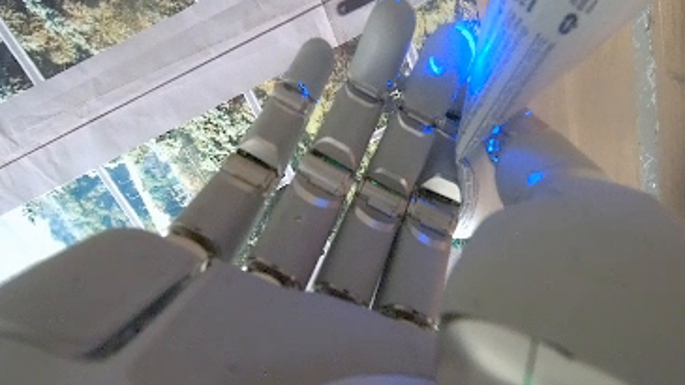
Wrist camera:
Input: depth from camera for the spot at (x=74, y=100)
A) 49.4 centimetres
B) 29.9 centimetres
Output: A
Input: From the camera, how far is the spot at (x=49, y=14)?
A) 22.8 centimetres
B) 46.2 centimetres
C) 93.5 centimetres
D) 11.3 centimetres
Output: B
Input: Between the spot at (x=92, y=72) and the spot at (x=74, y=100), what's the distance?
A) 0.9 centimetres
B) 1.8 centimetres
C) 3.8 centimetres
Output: C
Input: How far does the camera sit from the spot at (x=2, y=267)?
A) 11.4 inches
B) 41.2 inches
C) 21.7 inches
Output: C
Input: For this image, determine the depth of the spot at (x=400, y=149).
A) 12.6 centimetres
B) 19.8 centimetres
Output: A
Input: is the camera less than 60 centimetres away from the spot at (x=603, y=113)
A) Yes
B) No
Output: A
